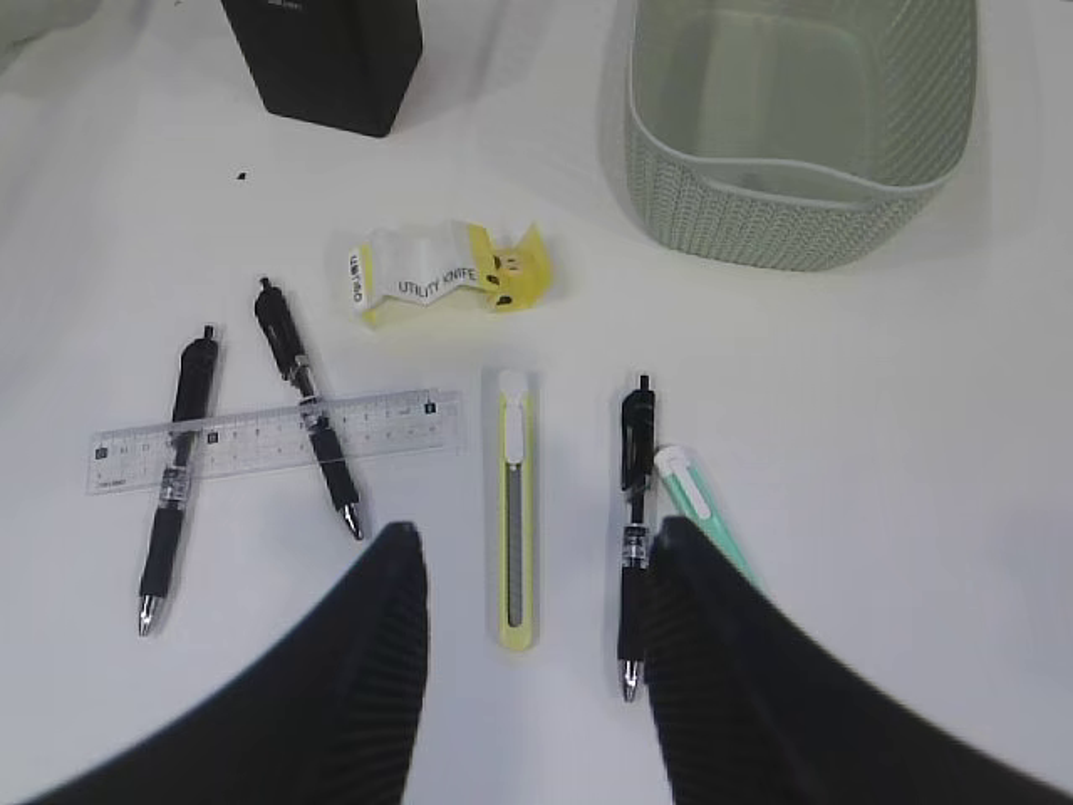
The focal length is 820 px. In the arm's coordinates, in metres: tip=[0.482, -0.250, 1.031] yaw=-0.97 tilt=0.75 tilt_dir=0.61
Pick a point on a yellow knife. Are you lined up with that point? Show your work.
Yellow knife: pixel (515, 505)
Spot straight below the gripper: (525, 613)
Offset right in the image ≈ -0.004 m
Offset up in the image ≈ 0.047 m
Image right, in the arm's axes = (cos(yaw), sin(yaw)) = (cos(-0.97), sin(-0.97)) = (0.565, -0.825)
Image up, in the arm's axes = (-sin(yaw), cos(yaw)) = (0.825, 0.565)
Move = offset right × image right + offset up × image up = -0.004 × (0.565, -0.825) + 0.047 × (0.825, 0.565) = (0.037, 0.030) m
Target = tip + move = (0.482, -0.250) + (0.037, 0.030) = (0.519, -0.220) m
Length of the move = √(0.037² + 0.030²) = 0.048 m
Lined up (within 0.02 m)? 0.048 ≥ 0.02, so no
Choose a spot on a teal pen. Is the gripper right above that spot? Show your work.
Teal pen: pixel (704, 508)
Spot straight below the gripper: (525, 613)
Offset right in the image ≈ 0.079 m
Offset up in the image ≈ 0.043 m
Image right, in the arm's axes = (cos(yaw), sin(yaw)) = (cos(-0.97), sin(-0.97)) = (0.565, -0.825)
Image up, in the arm's axes = (-sin(yaw), cos(yaw)) = (0.825, 0.565)
Move = offset right × image right + offset up × image up = 0.079 × (0.565, -0.825) + 0.043 × (0.825, 0.565) = (0.080, -0.041) m
Target = tip + move = (0.482, -0.250) + (0.080, -0.041) = (0.562, -0.291) m
Length of the move = √(0.080² + (-0.041)²) = 0.090 m
Lined up (within 0.02 m)? 0.090 ≥ 0.02, so no
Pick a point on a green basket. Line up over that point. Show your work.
Green basket: pixel (790, 119)
Spot straight below the gripper: (525, 613)
Offset right in the image ≈ 0.153 m
Offset up in the image ≈ 0.270 m
Image right, in the arm's axes = (cos(yaw), sin(yaw)) = (cos(-0.97), sin(-0.97)) = (0.565, -0.825)
Image up, in the arm's axes = (-sin(yaw), cos(yaw)) = (0.825, 0.565)
Move = offset right × image right + offset up × image up = 0.153 × (0.565, -0.825) + 0.270 × (0.825, 0.565) = (0.309, 0.026) m
Target = tip + move = (0.482, -0.250) + (0.309, 0.026) = (0.791, -0.224) m
Length of the move = √(0.309² + 0.026²) = 0.310 m
Already lined up (within 0.02 m)? 0.310 ≥ 0.02, so no
